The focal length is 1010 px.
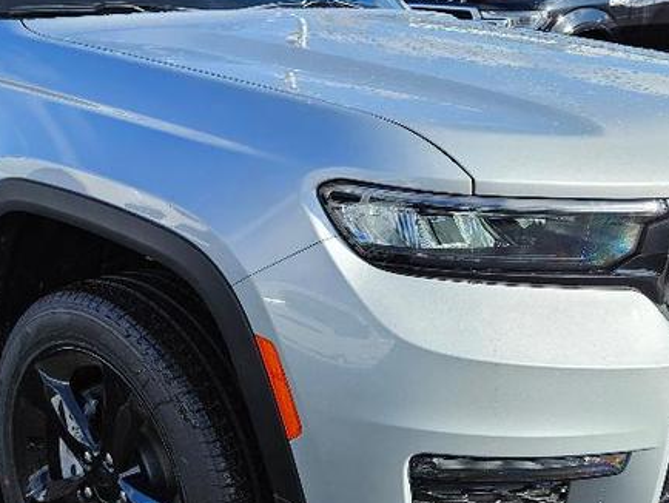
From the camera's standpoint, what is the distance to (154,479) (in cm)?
200

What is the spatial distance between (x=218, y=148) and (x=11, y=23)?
0.82 m

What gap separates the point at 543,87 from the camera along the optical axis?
6.67ft

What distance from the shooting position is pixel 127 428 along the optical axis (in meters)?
2.01

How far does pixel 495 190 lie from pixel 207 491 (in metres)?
0.73

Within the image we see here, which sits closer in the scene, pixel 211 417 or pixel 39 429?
pixel 211 417

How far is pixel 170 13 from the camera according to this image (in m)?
2.56

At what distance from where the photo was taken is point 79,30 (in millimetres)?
2274

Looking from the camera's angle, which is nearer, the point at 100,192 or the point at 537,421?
the point at 537,421

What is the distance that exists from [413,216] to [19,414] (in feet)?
3.70

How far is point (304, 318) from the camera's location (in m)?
1.63

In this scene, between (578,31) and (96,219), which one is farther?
(578,31)

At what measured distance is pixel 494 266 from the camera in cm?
165

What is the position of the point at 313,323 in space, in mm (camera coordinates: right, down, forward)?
(-35, 114, 1626)

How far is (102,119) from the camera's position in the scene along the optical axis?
1.99 m

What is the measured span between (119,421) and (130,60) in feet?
2.42

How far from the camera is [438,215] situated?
64.7 inches

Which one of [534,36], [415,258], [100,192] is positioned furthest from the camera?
[534,36]

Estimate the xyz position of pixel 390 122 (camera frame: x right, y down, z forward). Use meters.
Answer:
(0.09, -0.21, 1.70)

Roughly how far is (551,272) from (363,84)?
521 mm

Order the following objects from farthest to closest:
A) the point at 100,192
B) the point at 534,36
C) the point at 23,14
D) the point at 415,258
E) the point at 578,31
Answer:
the point at 578,31
the point at 534,36
the point at 23,14
the point at 100,192
the point at 415,258

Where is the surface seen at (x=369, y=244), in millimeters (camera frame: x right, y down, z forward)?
(54, -11, 1632)

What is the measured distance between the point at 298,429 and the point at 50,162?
80cm
